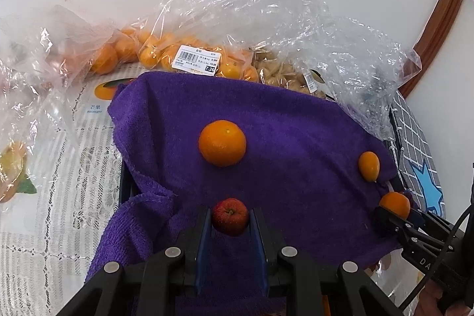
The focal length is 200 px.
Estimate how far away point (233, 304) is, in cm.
9.3
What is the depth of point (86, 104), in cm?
17.4
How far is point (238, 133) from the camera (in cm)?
16.7
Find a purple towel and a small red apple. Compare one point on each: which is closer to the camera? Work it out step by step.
Purple towel: at (298, 171), depth ≈ 20.0 cm
Small red apple: at (230, 219), depth ≈ 11.2 cm
Compare the depths: 11.2 < 20.0
Closer to the camera: small red apple
